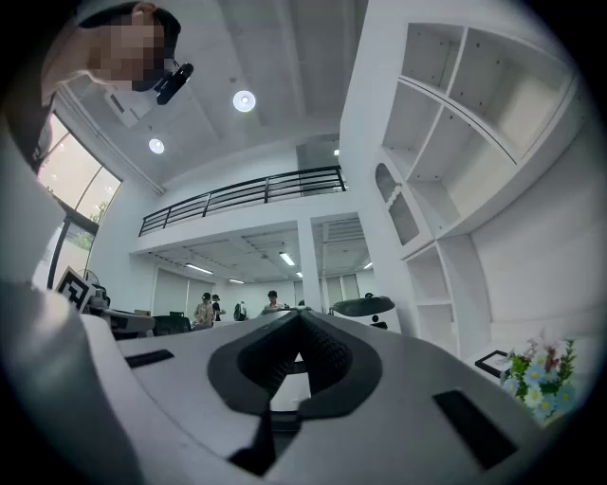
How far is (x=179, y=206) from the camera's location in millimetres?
3306

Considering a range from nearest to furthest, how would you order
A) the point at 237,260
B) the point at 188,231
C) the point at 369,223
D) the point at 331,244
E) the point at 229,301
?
the point at 369,223
the point at 188,231
the point at 331,244
the point at 237,260
the point at 229,301

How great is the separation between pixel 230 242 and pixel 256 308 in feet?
13.464

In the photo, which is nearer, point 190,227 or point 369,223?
point 369,223

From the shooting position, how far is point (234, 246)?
11.639ft

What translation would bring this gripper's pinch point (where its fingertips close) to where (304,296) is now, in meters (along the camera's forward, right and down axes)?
(1.720, 0.038, 0.707)

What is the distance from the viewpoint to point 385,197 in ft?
2.665

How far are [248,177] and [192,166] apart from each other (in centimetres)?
250.0

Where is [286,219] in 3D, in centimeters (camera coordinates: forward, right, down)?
(234.8, -26.1, -34.7)

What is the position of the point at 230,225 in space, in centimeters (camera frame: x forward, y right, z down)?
(247.2, -132.3, -26.2)

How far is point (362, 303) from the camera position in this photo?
1.029 meters

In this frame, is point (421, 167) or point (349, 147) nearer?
point (421, 167)

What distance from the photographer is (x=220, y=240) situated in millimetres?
3201

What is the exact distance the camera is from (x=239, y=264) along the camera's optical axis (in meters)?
4.851

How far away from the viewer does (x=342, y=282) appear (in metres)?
6.353

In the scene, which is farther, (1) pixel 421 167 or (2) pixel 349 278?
(2) pixel 349 278

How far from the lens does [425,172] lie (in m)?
0.529

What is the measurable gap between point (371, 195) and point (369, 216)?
0.291 m

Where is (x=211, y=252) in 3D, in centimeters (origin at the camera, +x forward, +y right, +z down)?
(380.3, -270.8, 36.7)

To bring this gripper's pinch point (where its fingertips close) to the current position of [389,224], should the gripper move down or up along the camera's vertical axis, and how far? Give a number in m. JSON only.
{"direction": "up", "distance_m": 0.149}

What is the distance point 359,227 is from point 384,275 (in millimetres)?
1909

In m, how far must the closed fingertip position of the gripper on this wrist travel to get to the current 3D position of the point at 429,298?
0.896

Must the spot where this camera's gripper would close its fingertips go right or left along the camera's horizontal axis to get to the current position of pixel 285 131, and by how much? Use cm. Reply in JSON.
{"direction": "left", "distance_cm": 47.0}

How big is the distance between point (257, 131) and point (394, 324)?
5.327 meters

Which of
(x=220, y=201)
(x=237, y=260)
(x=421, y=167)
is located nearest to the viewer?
(x=421, y=167)

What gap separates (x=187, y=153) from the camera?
12.175 ft

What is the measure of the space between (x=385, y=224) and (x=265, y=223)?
5.982 feet
